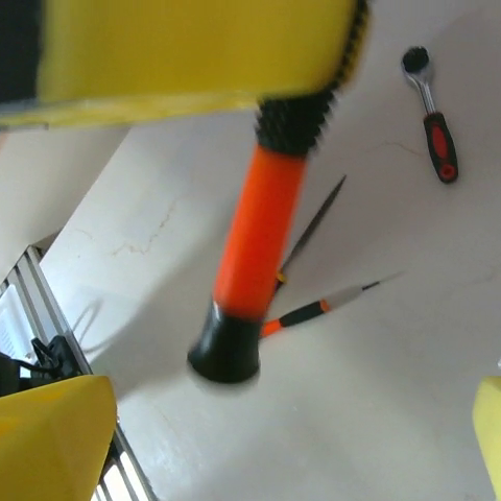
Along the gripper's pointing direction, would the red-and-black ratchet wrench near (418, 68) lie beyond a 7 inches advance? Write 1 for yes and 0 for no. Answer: 1
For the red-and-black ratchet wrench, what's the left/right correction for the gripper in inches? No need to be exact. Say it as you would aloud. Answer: Five inches right
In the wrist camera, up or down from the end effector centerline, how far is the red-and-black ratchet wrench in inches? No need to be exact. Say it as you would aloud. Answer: Two inches up
